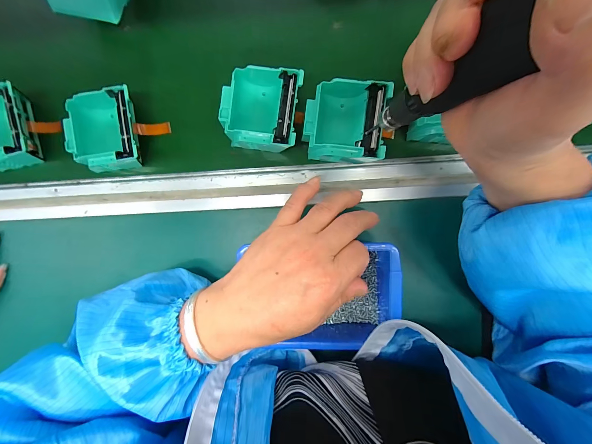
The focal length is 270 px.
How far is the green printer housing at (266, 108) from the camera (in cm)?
27.7
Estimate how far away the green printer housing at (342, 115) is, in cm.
27.2
